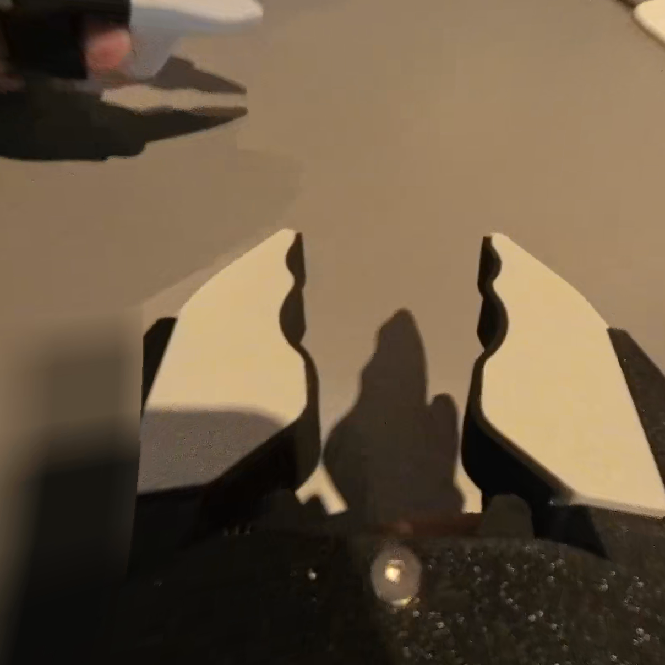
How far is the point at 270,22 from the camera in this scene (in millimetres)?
281

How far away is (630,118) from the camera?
0.888 ft

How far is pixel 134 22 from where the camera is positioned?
0.16m

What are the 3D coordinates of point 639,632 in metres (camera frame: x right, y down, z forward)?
(0.031, 0.029, 0.046)

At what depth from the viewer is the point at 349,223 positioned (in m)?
0.22

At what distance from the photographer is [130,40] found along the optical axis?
0.17m

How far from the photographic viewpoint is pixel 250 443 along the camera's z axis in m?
0.07

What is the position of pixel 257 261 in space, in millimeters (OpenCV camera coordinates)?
(-17, -19, 109)

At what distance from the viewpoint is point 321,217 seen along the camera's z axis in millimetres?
223

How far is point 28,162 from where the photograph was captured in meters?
0.22

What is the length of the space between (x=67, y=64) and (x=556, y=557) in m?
0.22

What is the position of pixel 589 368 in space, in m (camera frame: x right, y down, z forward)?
(0.046, 0.006, 0.075)

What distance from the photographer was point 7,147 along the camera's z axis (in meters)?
0.23
